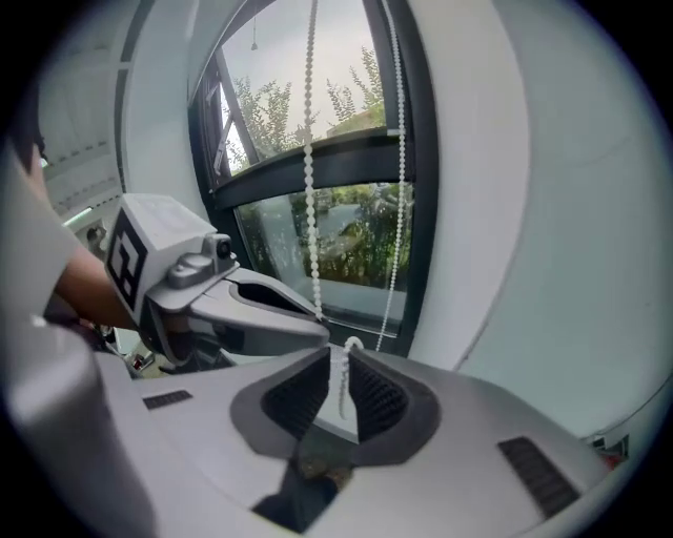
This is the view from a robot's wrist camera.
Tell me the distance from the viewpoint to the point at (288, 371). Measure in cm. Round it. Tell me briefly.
The point at (288, 371) is at a depth of 7 cm.
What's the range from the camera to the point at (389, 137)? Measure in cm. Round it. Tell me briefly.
The distance between the lens and the point at (389, 137) is 23 cm.
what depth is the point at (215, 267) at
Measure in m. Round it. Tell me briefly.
Along the camera's viewing axis, the point at (215, 267) is 0.12 m out.
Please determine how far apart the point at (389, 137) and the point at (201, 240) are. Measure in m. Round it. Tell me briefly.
The Euclidean distance from the point at (389, 137) to the point at (201, 240) measures 0.32 m.
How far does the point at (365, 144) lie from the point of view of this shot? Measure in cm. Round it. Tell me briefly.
From where the picture was taken, the point at (365, 144) is about 25 cm away.
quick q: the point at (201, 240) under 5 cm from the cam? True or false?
False
